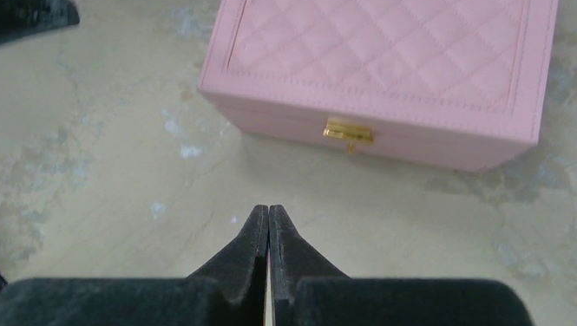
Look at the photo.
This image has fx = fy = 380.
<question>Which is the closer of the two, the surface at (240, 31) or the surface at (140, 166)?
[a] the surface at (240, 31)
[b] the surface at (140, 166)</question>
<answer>a</answer>
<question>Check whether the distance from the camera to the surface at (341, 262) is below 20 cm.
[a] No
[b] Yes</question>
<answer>a</answer>
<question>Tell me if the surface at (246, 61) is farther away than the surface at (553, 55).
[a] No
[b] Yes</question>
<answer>a</answer>
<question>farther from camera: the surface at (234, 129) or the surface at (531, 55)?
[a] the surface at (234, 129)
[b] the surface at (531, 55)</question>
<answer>a</answer>
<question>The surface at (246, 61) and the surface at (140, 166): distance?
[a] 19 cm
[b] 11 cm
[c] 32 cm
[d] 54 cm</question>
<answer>a</answer>
